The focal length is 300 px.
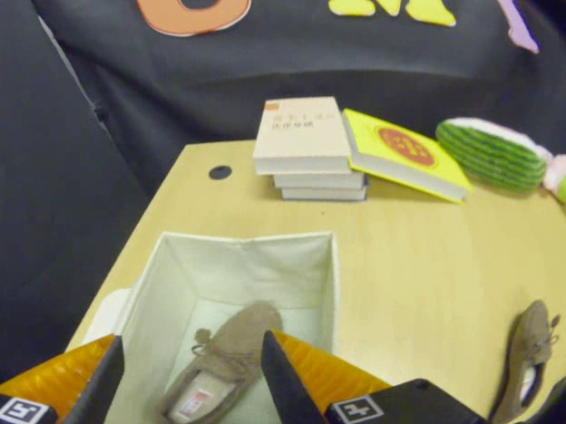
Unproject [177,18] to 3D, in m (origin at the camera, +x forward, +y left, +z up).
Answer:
(0.540, 0.202, 0.542)

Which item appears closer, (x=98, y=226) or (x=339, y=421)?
(x=339, y=421)

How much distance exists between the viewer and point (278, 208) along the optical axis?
1.777 ft

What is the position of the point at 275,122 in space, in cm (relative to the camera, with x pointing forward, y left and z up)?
(55.1, 0.7, 19.5)

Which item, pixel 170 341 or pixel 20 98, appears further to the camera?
pixel 20 98

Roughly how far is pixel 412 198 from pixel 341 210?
0.466 feet

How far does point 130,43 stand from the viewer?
0.58m

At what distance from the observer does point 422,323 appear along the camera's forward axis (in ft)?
1.16

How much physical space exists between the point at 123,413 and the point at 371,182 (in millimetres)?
565

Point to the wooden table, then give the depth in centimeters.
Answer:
(417, 271), 41.5 centimeters

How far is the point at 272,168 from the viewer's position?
49.2 cm

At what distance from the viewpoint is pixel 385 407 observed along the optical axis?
7.4 cm

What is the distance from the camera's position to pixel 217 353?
1.008ft

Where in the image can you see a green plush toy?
[500, 155]

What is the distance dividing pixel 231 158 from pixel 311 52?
355 millimetres

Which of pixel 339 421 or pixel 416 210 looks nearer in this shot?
pixel 339 421

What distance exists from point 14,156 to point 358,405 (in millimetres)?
864

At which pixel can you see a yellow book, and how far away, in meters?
[404, 155], 0.495 meters

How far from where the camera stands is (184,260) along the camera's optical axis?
0.33 metres

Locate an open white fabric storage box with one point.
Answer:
[181,289]

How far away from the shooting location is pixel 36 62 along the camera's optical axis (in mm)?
500
